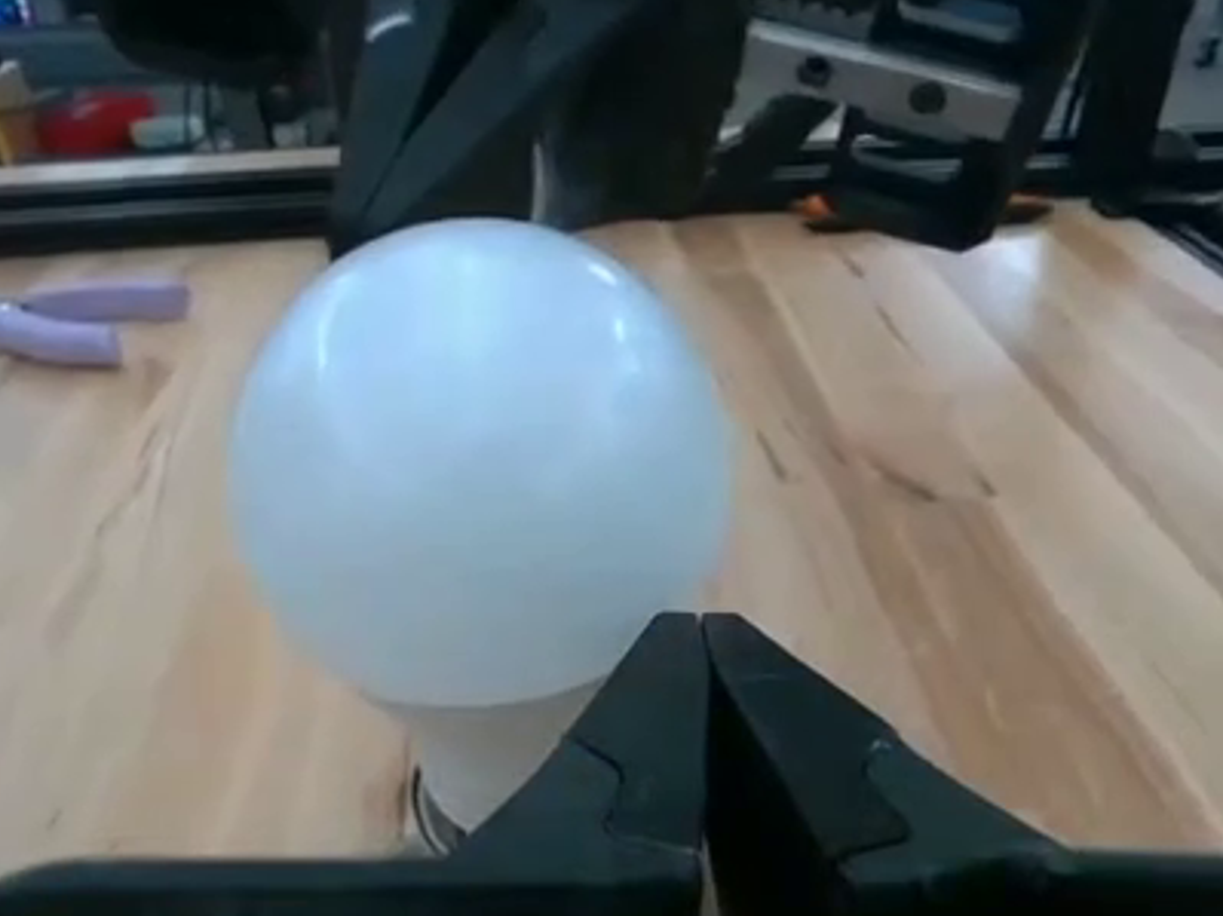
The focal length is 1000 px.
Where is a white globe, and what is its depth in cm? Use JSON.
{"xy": [479, 427], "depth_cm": 10.1}
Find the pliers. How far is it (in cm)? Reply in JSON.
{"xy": [44, 326], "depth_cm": 43.8}
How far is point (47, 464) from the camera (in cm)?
37.2
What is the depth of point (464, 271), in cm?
11.1
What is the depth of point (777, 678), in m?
0.085
